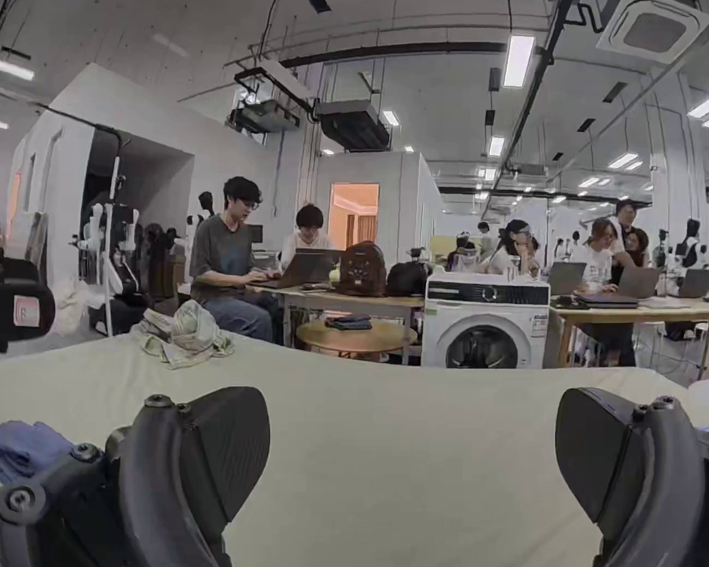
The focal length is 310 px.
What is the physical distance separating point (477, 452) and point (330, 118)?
18.880 ft

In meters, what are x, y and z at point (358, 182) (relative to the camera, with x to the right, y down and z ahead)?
(0.040, -2.151, 6.435)

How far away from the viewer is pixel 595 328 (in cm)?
171.1

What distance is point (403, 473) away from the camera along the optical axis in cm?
49.7

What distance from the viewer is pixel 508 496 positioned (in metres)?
0.398

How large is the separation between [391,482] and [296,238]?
2.152 metres

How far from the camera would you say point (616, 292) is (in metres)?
1.379

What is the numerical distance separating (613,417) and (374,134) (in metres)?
6.291

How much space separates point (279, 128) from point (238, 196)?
5033 mm

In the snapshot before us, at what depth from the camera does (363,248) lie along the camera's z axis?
1574mm

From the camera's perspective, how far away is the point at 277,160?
6246mm

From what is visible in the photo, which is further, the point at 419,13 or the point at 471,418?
the point at 419,13

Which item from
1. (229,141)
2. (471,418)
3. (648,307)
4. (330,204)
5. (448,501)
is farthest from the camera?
(330,204)

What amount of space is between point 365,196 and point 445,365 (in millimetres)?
5543

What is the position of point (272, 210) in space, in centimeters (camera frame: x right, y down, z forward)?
(-177.8, -151.0, 637.4)

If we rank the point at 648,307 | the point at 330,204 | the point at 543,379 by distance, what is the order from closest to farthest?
1. the point at 543,379
2. the point at 648,307
3. the point at 330,204

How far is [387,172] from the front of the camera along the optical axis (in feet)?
20.639

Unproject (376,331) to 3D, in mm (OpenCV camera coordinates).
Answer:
(138, 323, 2060)

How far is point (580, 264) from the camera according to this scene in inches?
61.30

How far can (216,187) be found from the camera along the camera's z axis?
5192mm

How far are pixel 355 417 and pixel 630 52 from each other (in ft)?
13.147

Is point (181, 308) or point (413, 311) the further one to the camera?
point (413, 311)
